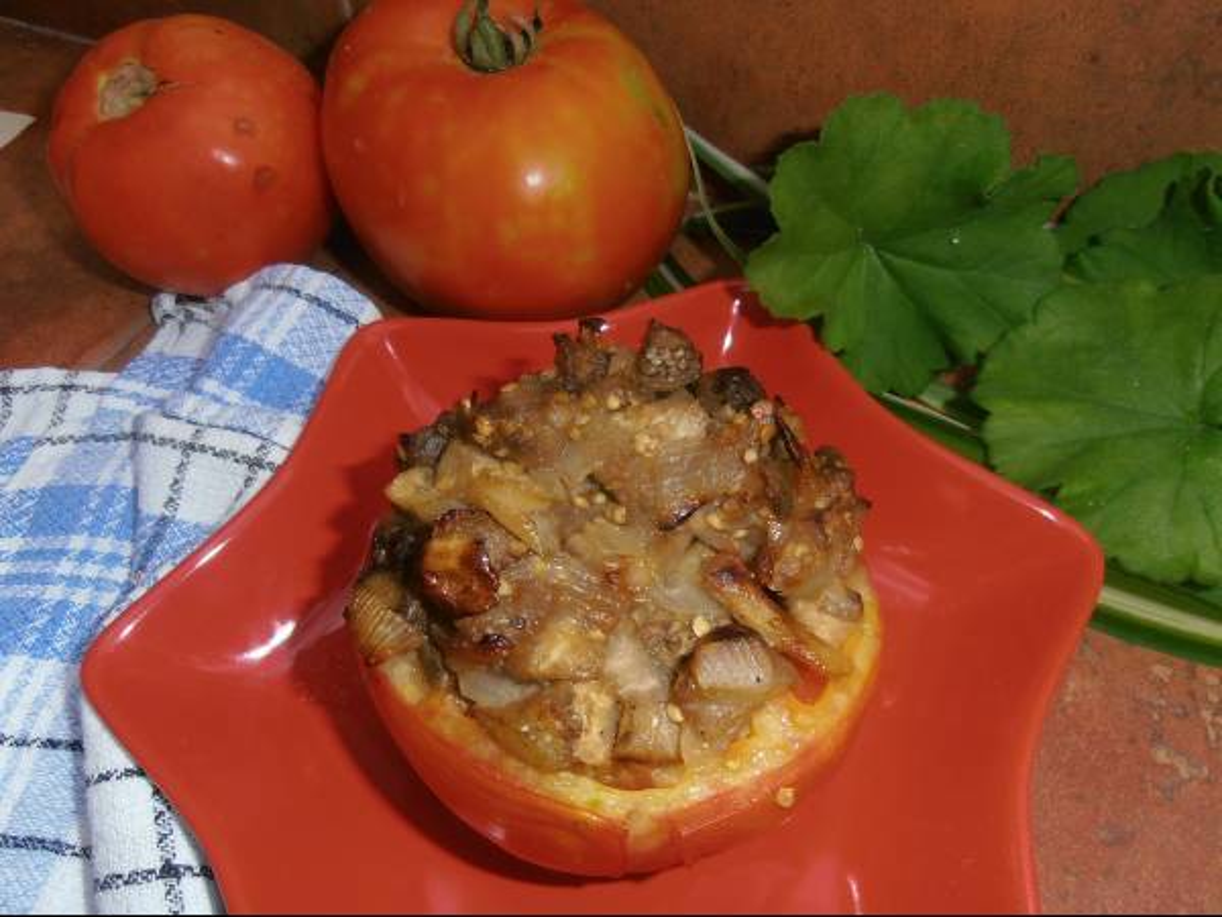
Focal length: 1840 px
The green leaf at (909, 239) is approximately 0.074 m in width.
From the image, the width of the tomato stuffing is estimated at 0.090 m.
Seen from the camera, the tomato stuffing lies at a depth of 0.320 m.
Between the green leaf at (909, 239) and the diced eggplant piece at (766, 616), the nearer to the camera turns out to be the diced eggplant piece.
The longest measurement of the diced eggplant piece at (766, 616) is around 0.030 m.
